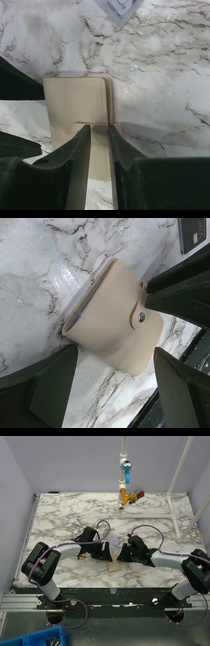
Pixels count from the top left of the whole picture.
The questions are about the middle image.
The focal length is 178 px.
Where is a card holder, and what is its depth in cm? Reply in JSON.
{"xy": [106, 324], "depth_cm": 14.8}
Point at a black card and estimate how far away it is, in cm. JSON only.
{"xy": [192, 234], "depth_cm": 21.1}
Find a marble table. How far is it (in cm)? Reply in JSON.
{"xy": [20, 286], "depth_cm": 11.3}
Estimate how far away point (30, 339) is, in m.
0.13
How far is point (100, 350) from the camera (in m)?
0.15
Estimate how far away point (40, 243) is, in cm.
11.3
